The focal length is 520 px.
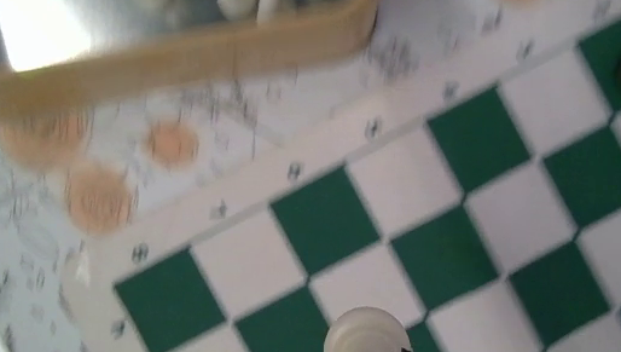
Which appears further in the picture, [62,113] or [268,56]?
[62,113]

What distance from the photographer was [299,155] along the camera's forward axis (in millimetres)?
222

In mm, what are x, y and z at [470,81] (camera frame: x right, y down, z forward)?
(68, -40, 217)

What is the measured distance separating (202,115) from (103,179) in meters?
0.050

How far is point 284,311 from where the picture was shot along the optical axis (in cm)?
22.0

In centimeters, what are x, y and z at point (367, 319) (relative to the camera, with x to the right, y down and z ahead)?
(1.3, 3.3, 11.6)

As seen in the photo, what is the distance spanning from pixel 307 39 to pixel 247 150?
0.059 meters

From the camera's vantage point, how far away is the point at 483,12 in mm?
219

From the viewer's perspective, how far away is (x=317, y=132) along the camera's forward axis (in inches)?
8.73

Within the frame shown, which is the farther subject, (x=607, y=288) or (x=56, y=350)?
(x=56, y=350)

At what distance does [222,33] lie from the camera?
0.172 metres

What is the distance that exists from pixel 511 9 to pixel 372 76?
6.6cm

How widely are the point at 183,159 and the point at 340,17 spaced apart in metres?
0.096

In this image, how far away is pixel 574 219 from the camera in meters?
0.210

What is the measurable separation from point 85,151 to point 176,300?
0.242 feet

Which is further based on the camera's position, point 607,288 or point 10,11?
point 10,11

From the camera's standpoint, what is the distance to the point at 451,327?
8.38 inches

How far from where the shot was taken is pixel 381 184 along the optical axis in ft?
0.715

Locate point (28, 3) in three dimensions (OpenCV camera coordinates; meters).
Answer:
(-0.115, -0.071, 0.232)

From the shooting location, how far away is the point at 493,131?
0.706ft

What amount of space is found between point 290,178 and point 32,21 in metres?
0.125
